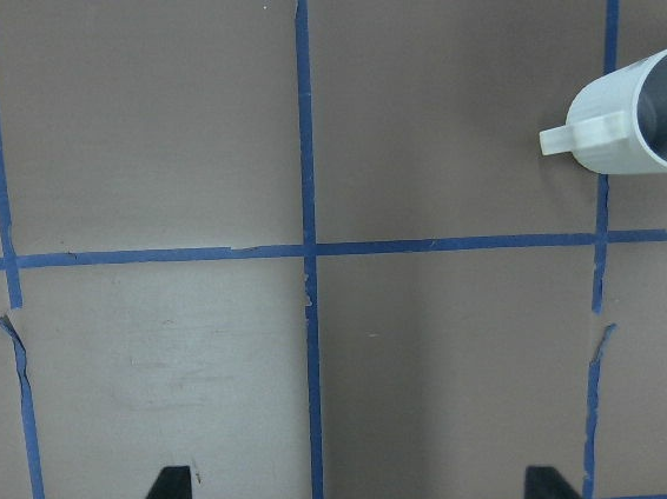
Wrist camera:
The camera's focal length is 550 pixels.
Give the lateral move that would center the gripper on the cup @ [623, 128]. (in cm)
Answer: 18.7 to the right
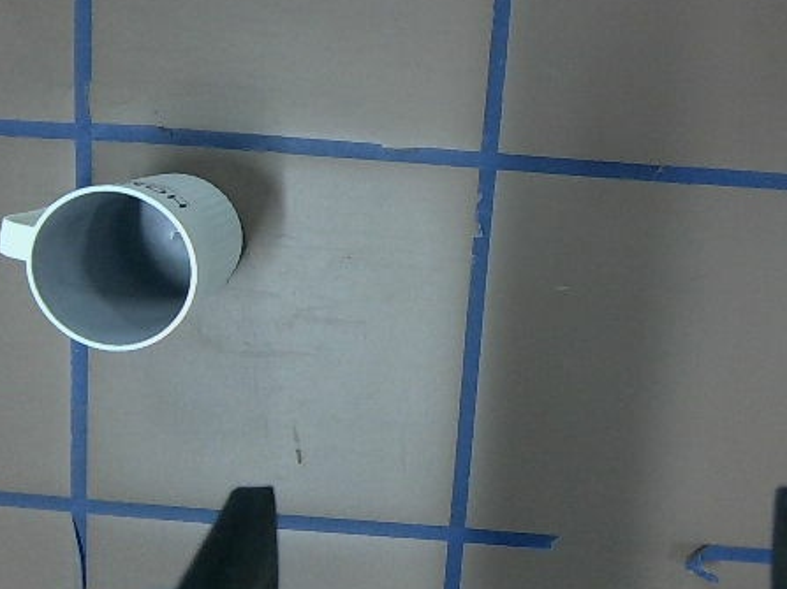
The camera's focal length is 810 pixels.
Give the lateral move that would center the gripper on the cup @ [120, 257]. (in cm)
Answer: 21.0 to the left
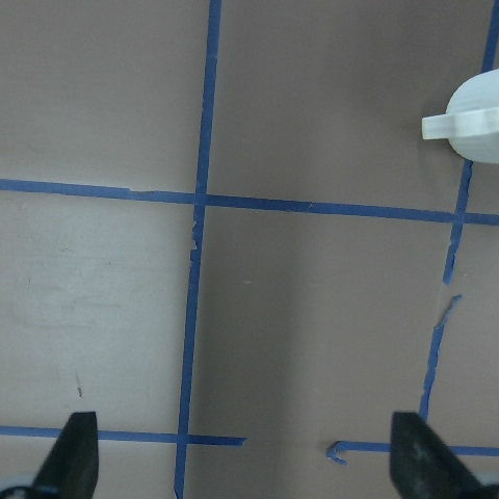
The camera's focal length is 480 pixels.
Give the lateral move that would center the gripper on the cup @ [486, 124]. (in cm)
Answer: 19.1 to the right
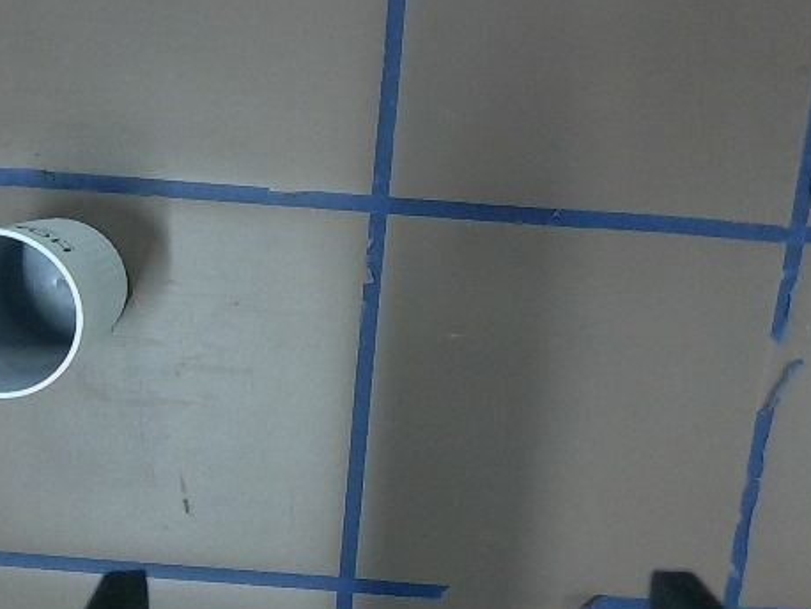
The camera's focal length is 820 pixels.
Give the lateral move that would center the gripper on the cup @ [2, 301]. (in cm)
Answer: 20.0 to the left
